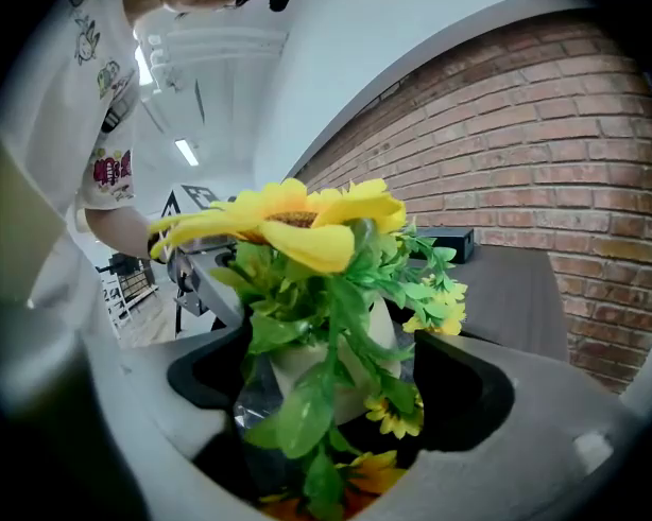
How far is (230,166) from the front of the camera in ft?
10.120

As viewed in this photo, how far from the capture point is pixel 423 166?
488mm

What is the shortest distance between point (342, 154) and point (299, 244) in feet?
3.394

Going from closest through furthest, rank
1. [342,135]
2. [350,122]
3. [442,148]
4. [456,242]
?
[456,242] < [442,148] < [350,122] < [342,135]

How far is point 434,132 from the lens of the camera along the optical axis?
399mm

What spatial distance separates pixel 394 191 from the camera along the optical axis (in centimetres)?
64.2

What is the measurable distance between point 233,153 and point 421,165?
403.5cm

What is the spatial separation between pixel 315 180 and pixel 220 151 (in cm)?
322.6

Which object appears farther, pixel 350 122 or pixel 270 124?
pixel 270 124

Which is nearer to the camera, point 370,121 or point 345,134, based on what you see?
point 370,121

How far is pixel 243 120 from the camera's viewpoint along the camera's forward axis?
2.177 metres

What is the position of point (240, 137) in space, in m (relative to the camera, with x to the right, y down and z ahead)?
(-1.795, -2.555, 2.610)

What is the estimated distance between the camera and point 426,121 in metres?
0.405

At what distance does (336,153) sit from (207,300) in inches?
42.85

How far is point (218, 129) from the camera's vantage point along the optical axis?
219.7cm

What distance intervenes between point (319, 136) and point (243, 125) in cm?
282.4

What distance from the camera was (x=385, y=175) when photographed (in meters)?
0.655

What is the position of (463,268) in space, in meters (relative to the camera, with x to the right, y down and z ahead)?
(0.300, 0.020, 0.287)

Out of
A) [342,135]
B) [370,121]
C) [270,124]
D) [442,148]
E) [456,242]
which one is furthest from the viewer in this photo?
[270,124]

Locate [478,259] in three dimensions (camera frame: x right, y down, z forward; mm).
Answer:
(377, 0, 307)

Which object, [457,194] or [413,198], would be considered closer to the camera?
[457,194]

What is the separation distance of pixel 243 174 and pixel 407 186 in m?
4.040

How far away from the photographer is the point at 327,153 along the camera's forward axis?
992 mm
